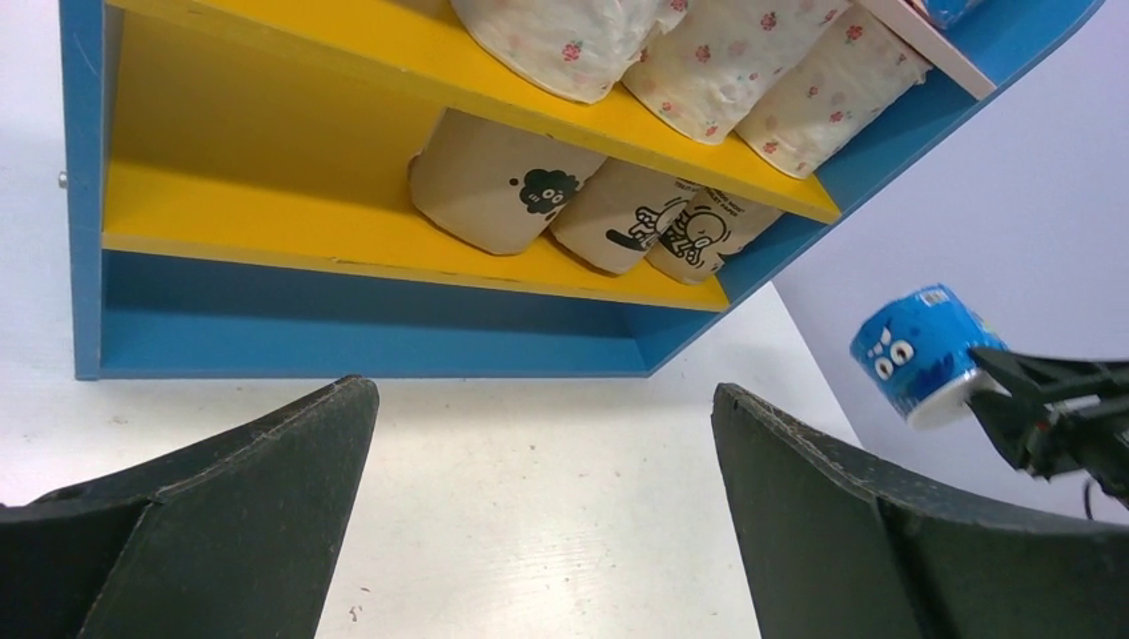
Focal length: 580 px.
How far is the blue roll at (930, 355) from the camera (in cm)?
51.8
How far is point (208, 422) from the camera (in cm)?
38.6
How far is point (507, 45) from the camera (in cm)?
29.4
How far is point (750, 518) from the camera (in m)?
0.120
